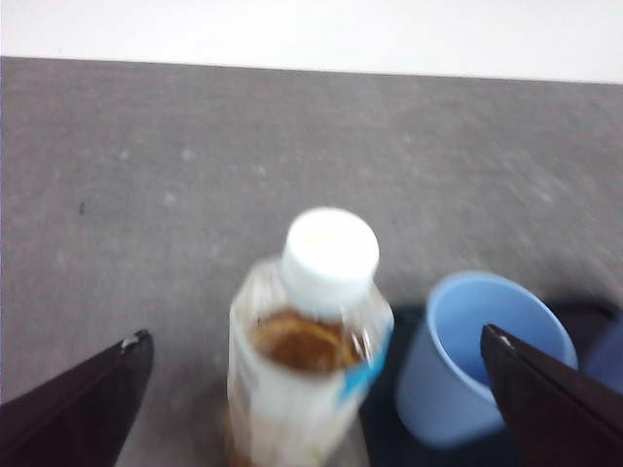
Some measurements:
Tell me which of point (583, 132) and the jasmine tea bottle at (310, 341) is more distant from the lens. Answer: point (583, 132)
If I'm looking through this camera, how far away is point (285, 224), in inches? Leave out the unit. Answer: 17.3
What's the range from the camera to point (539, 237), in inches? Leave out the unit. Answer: 18.9
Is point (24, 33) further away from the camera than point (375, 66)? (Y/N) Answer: N
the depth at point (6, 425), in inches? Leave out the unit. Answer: 3.0
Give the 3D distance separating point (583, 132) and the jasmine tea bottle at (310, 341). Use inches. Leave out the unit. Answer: 25.9
